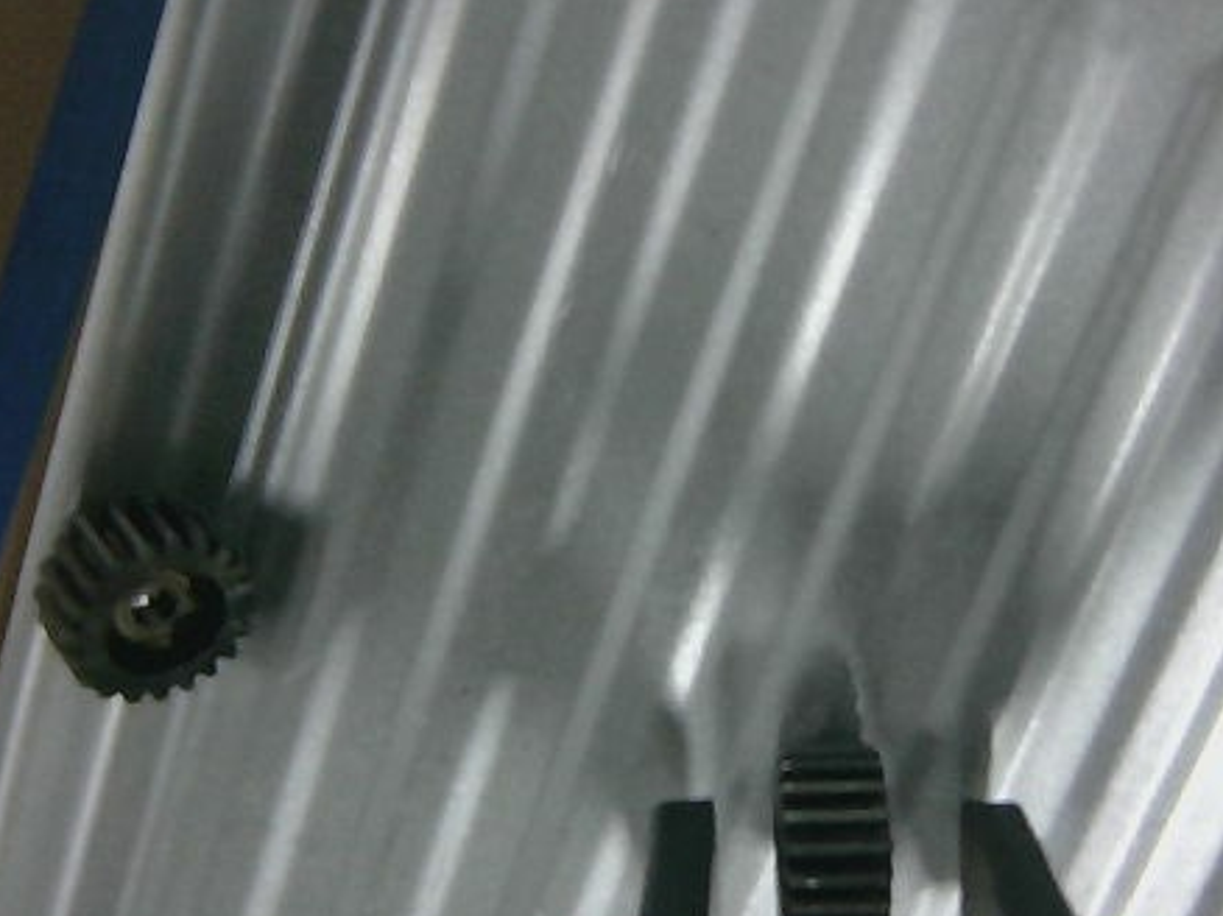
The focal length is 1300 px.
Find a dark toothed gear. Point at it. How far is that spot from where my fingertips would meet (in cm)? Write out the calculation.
Where the fingertips would meet: at (835, 883), depth ≈ 16.0 cm
Dark toothed gear: at (141, 596), depth ≈ 14.4 cm
Ahead = object depth − fingertip depth = 14.4 − 16.0 = -1.6 cm
Right of the fingertips ≈ -7.8 cm
Down from the fingertips ≈ -3.8 cm
Total distance = √(ahead² + right² + down²) = √((-1.6)² + (-7.8)² + (-3.8)²) = 8.8 cm
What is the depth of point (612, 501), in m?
0.153
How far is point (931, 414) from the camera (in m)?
0.149
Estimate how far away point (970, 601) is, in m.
0.153
